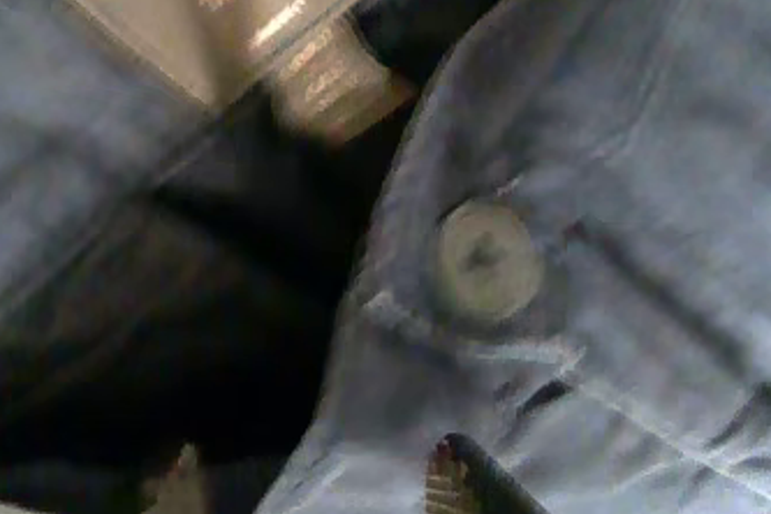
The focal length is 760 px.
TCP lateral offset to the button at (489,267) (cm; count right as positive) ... 3
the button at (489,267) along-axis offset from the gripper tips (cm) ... 5
